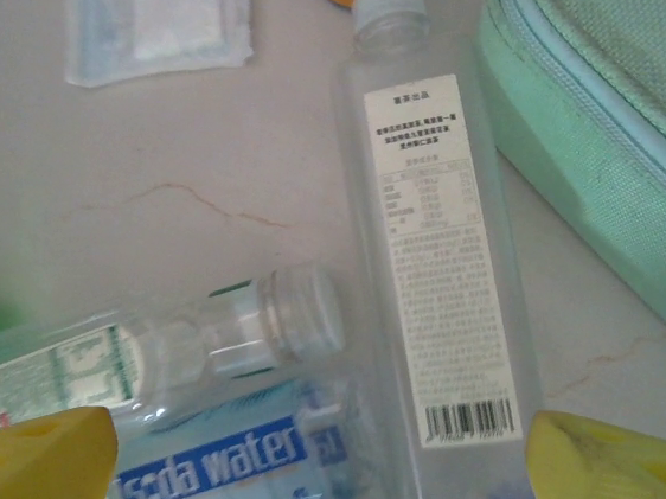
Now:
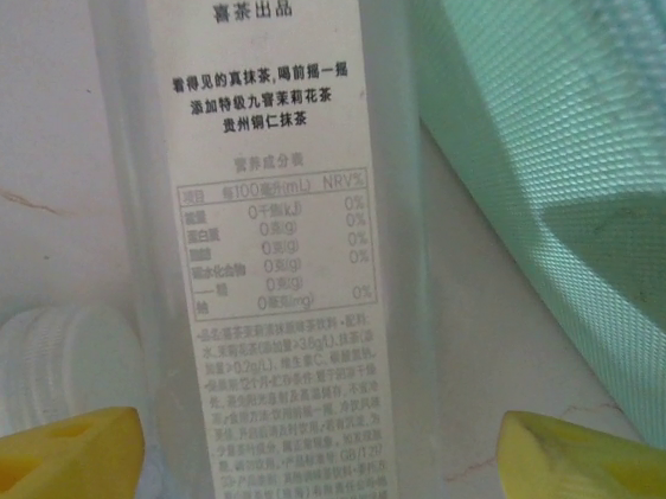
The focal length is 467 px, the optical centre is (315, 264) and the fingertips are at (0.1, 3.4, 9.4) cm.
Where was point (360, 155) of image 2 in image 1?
[465, 153]
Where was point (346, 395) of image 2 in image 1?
[469, 270]
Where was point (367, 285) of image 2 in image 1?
[475, 213]
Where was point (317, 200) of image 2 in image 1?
[446, 175]
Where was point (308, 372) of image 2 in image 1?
[448, 258]
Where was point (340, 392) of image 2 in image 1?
[465, 269]
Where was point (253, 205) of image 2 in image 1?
[416, 180]
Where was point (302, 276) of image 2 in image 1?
[442, 211]
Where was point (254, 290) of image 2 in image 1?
[418, 220]
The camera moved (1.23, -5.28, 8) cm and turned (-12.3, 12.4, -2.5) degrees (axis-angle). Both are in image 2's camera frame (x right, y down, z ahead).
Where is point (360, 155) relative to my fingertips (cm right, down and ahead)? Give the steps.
Match in image 1: (465, 153)
Lens distortion: small
Corrected for the turn = (465, 153) rotated by (12.3, -12.4, 2.5) degrees = (373, 52)
Shift in y = 52 - 155 = -103 px
Pixels from centre = 52 - 264 = -212 px
Depth = (focal length × move down - pixels from centre × move ahead) / shift = (467 × (-5.28) - (-212) × 8) / (-103) = (-2465.76 - (-1696)) / (-103) = -769.76 / (-103) = 7.5 cm
Right of the camera = (x - centre x) × depth / focal length = (360 - 315) × 7.5 / 467 = 0.7 cm
Down from the camera = (y - centre y) × depth / focal length = (155 - 264) × 7.5 / 467 = -1.8 cm
Offset = (right, down, depth) - fingertips = (0.7, -1.8, 7.5) - (0.1, 3.4, 9.4) = (0.6, -5.2, -1.9) cm
Between the fingers? no
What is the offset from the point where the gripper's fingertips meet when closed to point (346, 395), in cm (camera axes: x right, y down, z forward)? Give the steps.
Match in image 1: (469, 270)
Lens distortion: small
Corrected for the turn = (469, 270) rotated by (12.3, -12.4, 2.5) degrees = (366, 175)
Shift in y = 175 - 395 = -220 px
Pixels from centre = 175 - 264 = -89 px
Depth = (focal length × move down - pixels from centre × move ahead) / shift = (467 × (-5.28) - (-89) × 8) / (-220) = (-2465.76 - (-712)) / (-220) = -1753.76 / (-220) = 8.0 cm
Right of the camera = (x - centre x) × depth / focal length = (346 - 315) × 8.0 / 467 = 0.5 cm
Down from the camera = (y - centre y) × depth / focal length = (395 - 264) × 8.0 / 467 = 2.2 cm
Offset = (right, down, depth) - fingertips = (0.5, 2.2, 8.0) - (0.1, 3.4, 9.4) = (0.4, -1.2, -1.4) cm
Between the fingers? maybe
